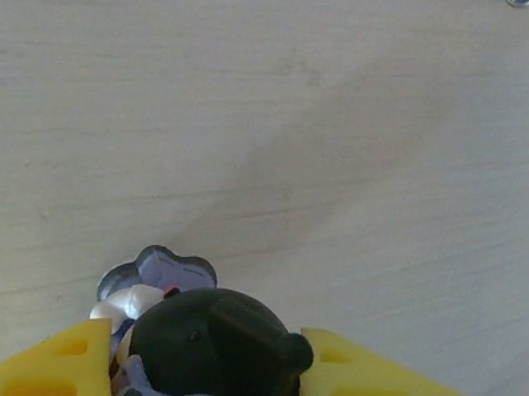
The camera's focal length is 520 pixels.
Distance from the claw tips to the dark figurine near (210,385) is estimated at 0.024m.
